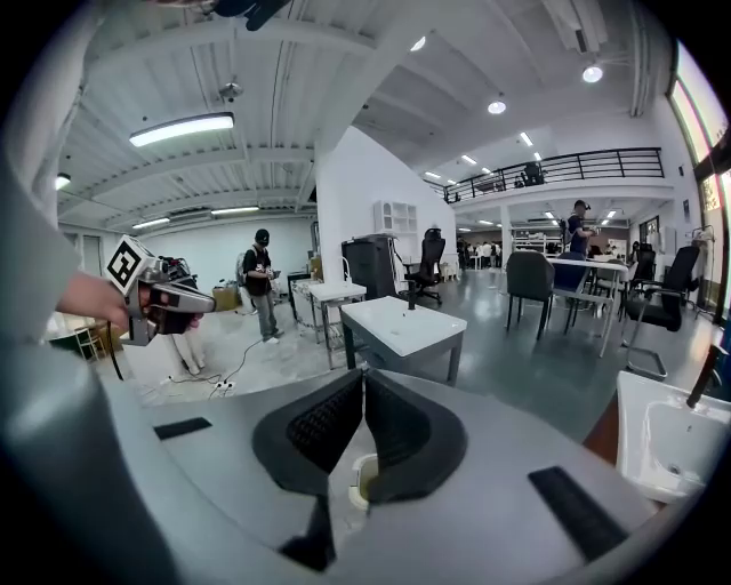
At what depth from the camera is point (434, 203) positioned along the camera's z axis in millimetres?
4019

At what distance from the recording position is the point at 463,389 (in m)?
0.877

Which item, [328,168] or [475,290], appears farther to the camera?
[475,290]

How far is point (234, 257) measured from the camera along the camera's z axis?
420.4cm

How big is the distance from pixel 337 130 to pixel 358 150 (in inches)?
61.98

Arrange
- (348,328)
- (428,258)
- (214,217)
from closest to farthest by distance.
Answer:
(348,328) → (428,258) → (214,217)

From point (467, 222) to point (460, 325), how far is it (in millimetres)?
6509

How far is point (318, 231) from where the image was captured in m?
3.942

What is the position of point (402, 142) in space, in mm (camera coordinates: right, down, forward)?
(1231, -5184, 5052)

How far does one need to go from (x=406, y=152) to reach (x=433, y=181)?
161.8cm

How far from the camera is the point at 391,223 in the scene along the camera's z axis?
3273 mm

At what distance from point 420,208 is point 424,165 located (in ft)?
11.851

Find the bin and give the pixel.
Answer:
[359, 480]

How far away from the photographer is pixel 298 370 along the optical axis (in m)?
1.639

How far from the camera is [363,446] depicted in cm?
84.4

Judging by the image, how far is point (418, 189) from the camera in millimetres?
3727

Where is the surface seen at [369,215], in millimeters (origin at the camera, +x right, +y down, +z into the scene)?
(27, -1375, 3154)

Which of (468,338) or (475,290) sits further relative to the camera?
(475,290)
